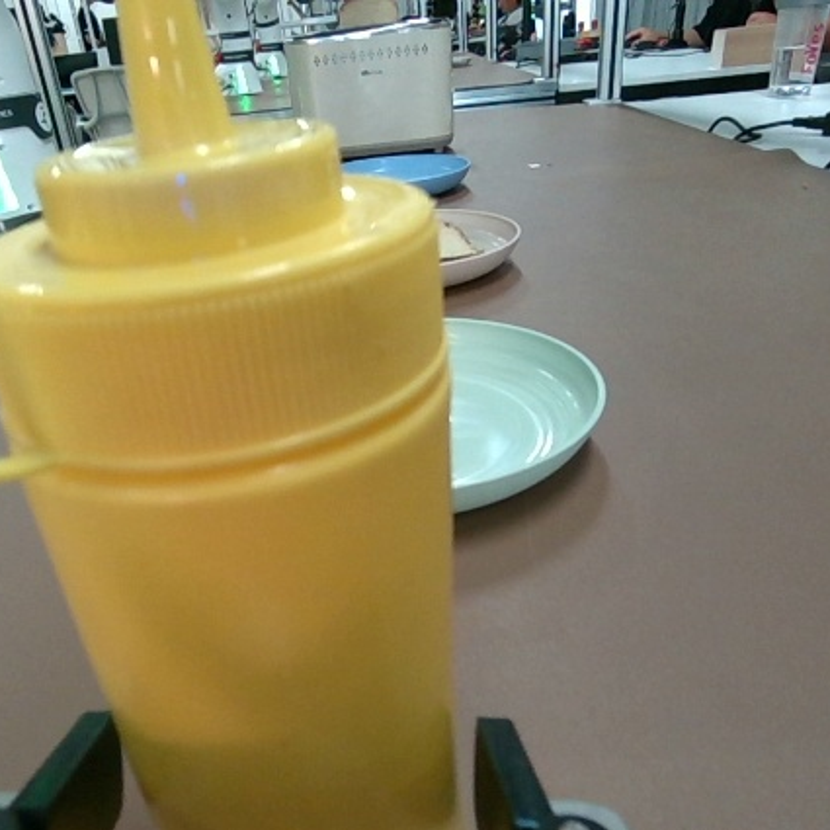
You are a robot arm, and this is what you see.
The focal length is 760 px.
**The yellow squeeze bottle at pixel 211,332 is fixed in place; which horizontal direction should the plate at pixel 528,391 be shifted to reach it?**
left

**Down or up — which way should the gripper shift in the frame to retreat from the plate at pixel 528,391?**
down

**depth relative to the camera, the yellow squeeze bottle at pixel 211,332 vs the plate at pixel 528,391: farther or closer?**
closer

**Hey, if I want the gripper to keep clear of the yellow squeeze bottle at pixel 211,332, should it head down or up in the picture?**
down

